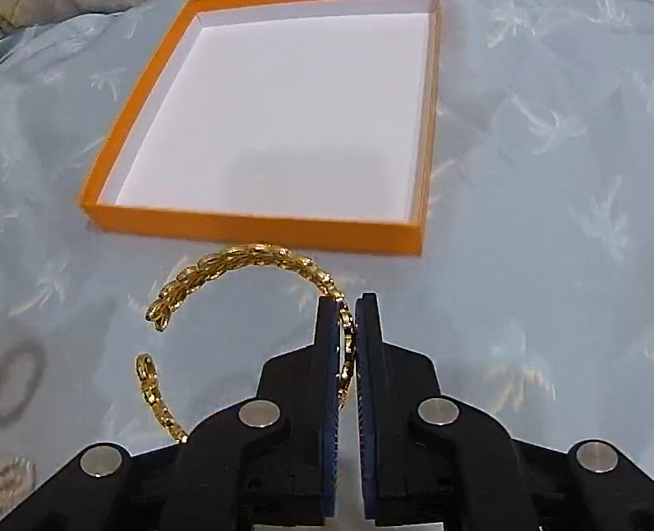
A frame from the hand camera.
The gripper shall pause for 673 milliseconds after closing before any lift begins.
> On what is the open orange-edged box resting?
On a pale, patterned covering
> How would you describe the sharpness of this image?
The image is slightly soft, although the main objects remain clearly recognisable.
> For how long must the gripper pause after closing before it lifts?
The gripper must pause for 673 milliseconds.
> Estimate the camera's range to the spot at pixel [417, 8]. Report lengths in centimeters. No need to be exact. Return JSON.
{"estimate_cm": 34}
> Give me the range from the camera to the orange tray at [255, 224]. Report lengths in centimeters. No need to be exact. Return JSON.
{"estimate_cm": 26}
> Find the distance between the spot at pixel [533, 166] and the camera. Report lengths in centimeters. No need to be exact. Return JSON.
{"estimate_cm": 27}
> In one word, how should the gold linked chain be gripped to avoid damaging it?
Gently
